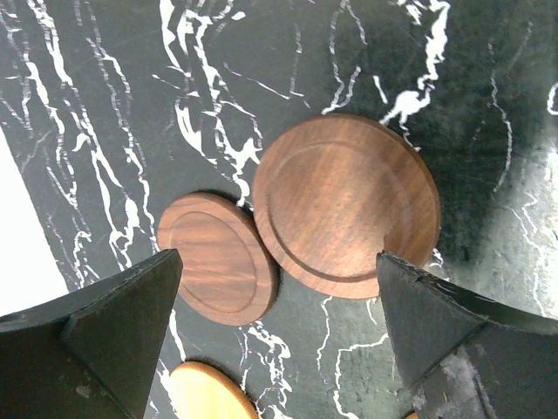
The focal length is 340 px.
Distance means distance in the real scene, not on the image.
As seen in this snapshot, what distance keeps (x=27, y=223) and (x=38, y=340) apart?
0.330m

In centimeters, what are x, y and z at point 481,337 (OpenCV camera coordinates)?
(4.1, 2.6, 6.9)

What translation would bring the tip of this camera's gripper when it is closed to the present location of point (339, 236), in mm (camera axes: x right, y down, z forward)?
(30, -8, 11)

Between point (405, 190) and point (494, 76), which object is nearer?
point (494, 76)

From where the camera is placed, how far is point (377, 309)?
172 mm

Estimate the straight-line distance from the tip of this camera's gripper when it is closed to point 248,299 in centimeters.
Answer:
6.6

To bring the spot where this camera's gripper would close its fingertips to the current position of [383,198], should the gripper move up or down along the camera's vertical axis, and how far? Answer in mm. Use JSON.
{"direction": "up", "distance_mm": 25}

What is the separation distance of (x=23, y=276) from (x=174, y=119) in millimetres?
265

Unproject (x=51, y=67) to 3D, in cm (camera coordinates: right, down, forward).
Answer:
(-15.8, -10.0, 23.2)

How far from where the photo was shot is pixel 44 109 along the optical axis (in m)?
0.251

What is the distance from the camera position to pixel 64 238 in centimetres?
30.3

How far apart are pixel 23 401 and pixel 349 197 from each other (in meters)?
0.126

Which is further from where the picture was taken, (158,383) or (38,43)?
(158,383)

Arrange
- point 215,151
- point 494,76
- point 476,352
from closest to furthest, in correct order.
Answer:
point 476,352 < point 494,76 < point 215,151

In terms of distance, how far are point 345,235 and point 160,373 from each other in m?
0.239

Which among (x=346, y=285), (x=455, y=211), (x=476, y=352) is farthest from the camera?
(x=346, y=285)

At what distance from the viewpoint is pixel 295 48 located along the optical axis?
14.7cm

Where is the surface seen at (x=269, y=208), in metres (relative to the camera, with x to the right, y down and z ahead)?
(-0.005, -0.002, 0.174)

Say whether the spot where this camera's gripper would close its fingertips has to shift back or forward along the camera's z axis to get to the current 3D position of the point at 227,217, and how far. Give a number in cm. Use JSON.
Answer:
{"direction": "forward", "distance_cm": 3.9}

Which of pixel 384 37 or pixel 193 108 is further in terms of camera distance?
pixel 193 108

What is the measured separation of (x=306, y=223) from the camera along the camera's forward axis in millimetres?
167

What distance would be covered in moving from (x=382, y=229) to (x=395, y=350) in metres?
0.051

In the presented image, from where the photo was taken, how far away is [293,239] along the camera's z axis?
6.85 inches

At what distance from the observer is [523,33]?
110 mm

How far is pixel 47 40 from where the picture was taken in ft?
0.733

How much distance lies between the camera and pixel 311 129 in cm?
14.9

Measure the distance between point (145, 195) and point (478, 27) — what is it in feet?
0.663
